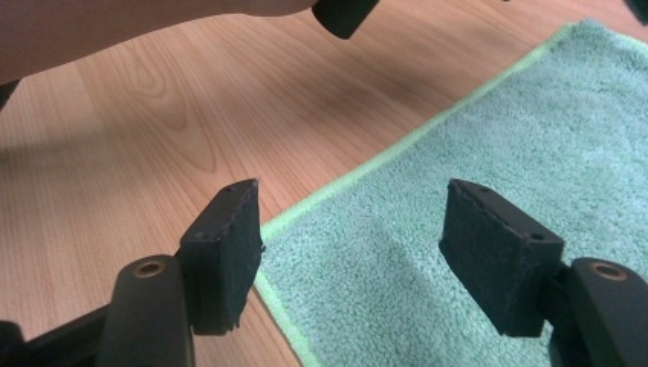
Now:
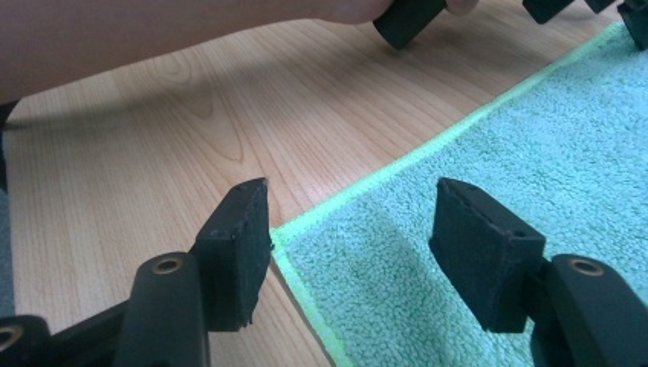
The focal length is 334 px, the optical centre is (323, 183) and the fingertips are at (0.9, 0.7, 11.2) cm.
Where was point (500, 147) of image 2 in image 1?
[456, 150]
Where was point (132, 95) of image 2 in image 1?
[106, 108]
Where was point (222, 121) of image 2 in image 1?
[195, 133]
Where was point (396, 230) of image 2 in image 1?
[358, 232]
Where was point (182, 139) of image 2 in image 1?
[156, 152]
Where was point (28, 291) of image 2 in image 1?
[5, 305]
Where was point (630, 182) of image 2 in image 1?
[571, 179]
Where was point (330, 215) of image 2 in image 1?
[296, 221]
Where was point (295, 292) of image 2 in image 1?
[263, 295]
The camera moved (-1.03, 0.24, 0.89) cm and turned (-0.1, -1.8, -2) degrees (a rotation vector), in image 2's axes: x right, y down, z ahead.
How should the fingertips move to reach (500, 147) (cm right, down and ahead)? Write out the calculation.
Match in image 1: (456, 150)
Lens distortion: small
Without the rotation = (456, 150) rotated by (0.1, 1.8, 2) degrees = (469, 154)
Disparity in x = 469 − 500 = -31 px
Pixels from centre = 469 − 323 = 146 px
Depth = (focal length × move right − pixels from centre × move ahead) ÷ disparity = (334 × (-1.03) − 146 × 0.89) ÷ (-31) = (-344.02 − 129.94) ÷ (-31) = -473.96 ÷ (-31) = 15.3 cm
Right of the camera = (x − centre x) × depth ÷ focal length = (500 − 323) × 15.3 ÷ 334 = 8.1 cm
Down from the camera = (y − centre y) × depth ÷ focal length = (147 − 183) × 15.3 ÷ 334 = -1.6 cm
Offset = (right, down, depth) − fingertips = (8.1, -1.6, 15.3) − (0.9, 0.7, 11.2) = (7.2, -2.3, 4.1) cm
Between the fingers? no
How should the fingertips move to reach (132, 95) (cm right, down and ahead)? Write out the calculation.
Match in image 1: (106, 108)
Lens distortion: small
Without the rotation = (106, 108) rotated by (0.1, 1.8, 2) degrees = (123, 102)
Disparity in x = 123 − 132 = -9 px, too small to triangulate
Estimated depth ≈ 19.5 cm
Right of the camera ≈ -11.3 cm
Down from the camera ≈ -5.2 cm
Offset = (right, down, depth) − fingertips = (-11.3, -5.2, 19.5) − (0.9, 0.7, 11.2) = (-12.2, -5.9, 8.3) cm
Between the fingers? no
